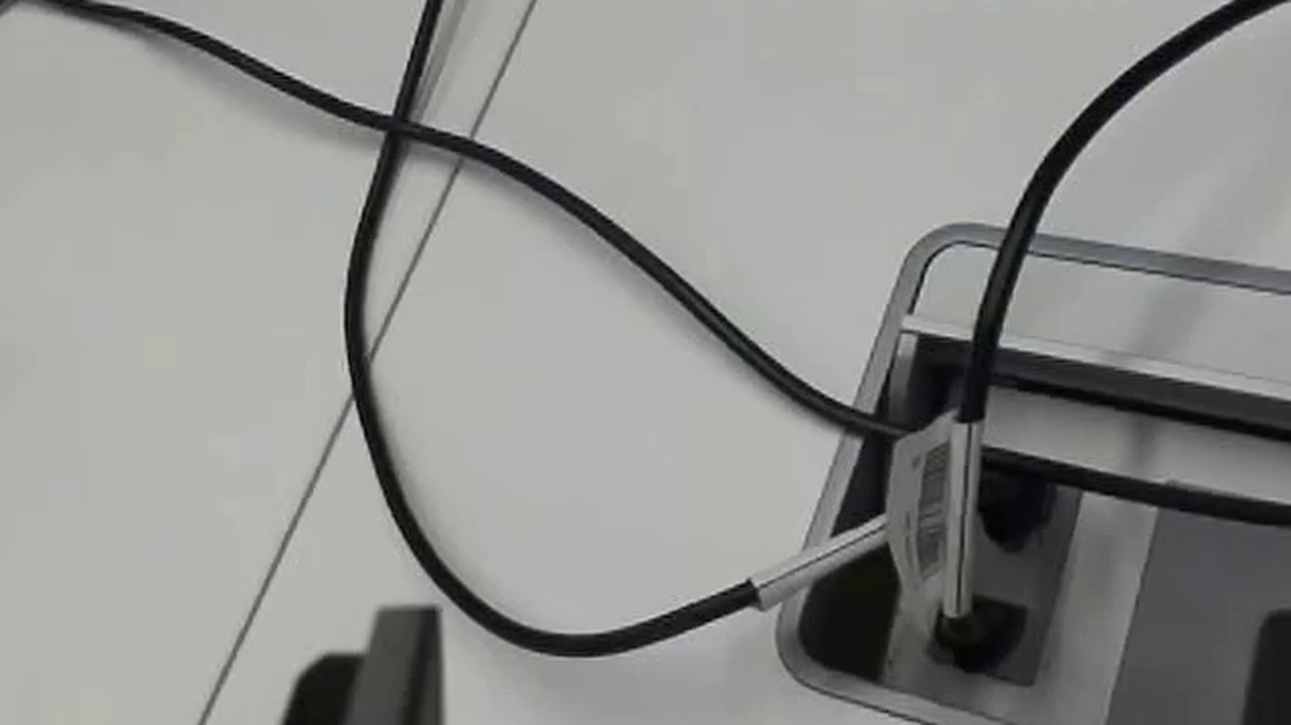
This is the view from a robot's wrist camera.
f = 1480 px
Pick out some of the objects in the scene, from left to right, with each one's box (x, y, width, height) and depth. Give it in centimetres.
1. black power plug: [933, 597, 97, 75]; 41.7 cm
2. black power plug: [977, 462, 81, 91]; 42.8 cm

